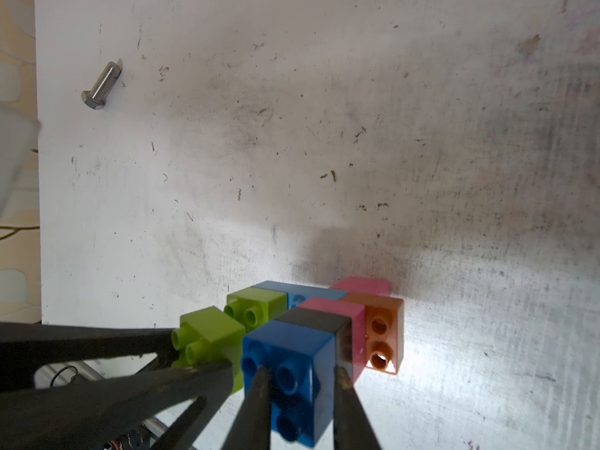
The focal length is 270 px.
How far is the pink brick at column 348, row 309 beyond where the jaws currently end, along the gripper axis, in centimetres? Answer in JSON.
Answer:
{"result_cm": 4.0}
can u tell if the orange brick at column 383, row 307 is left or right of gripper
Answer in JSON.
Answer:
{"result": "right"}
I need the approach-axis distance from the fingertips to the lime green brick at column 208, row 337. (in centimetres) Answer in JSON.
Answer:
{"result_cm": 3.5}
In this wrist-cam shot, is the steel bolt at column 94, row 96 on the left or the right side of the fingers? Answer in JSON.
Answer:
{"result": "left"}
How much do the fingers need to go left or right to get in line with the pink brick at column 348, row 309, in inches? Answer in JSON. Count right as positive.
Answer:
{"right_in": 0.9}
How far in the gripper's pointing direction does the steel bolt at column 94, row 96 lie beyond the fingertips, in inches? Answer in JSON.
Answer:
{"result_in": 12.8}
